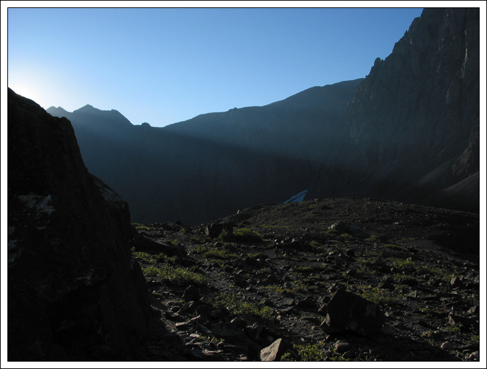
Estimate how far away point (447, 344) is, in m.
7.012
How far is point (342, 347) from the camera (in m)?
6.480
